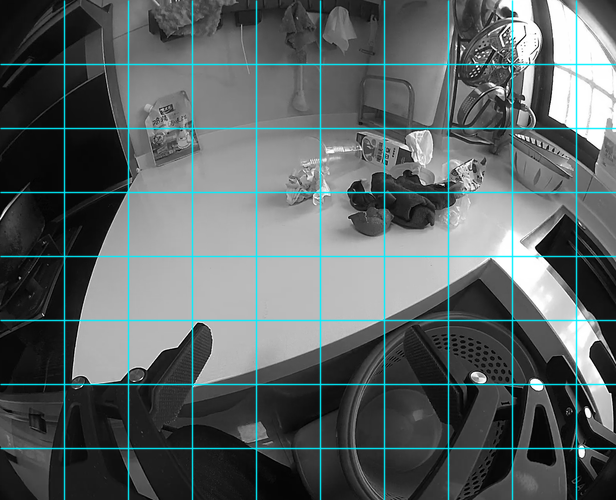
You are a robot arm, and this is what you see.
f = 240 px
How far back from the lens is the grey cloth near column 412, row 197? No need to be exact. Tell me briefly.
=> About 251 millimetres.
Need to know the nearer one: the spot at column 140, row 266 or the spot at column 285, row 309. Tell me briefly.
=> Closer: the spot at column 285, row 309
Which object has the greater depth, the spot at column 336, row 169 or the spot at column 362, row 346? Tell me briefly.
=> The spot at column 336, row 169 is farther.
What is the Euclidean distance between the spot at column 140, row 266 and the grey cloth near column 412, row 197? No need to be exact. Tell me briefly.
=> ~328 millimetres
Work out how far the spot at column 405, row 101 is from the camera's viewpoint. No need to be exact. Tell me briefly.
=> It's roughly 471 millimetres from the lens.
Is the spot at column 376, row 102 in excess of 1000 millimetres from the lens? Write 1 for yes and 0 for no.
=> 0
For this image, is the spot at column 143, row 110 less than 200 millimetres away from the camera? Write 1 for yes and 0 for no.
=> 0
